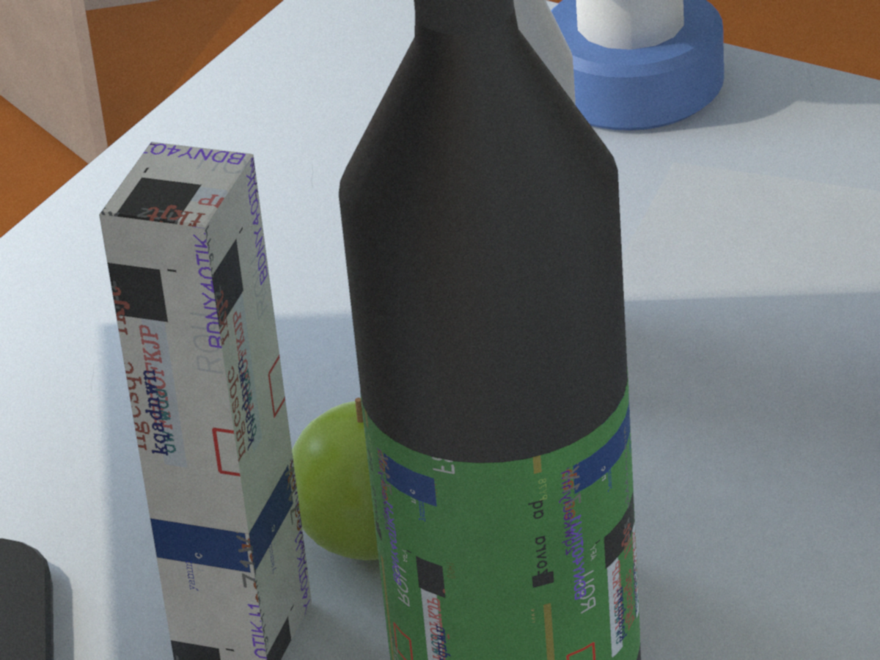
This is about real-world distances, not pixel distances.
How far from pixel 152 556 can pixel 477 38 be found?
1.145ft

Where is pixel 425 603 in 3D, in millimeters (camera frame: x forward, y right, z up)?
(1018, -5, -91)

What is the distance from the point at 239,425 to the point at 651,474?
0.21 meters

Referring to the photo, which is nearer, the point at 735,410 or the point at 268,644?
the point at 268,644

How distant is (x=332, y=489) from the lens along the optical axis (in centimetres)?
114.4

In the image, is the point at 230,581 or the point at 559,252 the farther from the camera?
the point at 230,581

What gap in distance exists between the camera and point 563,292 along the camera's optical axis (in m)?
0.94

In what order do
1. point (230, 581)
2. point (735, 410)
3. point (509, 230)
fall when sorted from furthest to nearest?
point (735, 410) → point (230, 581) → point (509, 230)

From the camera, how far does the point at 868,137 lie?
139.0cm

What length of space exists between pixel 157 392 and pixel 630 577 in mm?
174

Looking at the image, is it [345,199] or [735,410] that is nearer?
[345,199]

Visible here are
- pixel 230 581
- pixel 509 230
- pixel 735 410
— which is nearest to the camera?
pixel 509 230

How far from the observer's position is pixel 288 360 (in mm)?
1286

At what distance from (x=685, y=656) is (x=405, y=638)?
0.13m

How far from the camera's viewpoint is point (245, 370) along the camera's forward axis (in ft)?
3.48

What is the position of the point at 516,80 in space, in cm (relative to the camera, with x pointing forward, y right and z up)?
(92.3, 2.3, 7.5)

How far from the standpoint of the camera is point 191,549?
1.10m

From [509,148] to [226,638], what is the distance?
0.28 m

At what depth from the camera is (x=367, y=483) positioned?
1141mm

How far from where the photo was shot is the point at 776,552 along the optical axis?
116.3 centimetres

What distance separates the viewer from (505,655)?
102.0 centimetres

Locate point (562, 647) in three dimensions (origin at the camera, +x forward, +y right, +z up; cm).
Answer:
(102.2, 4.1, -10.6)

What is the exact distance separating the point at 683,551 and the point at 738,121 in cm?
30.4
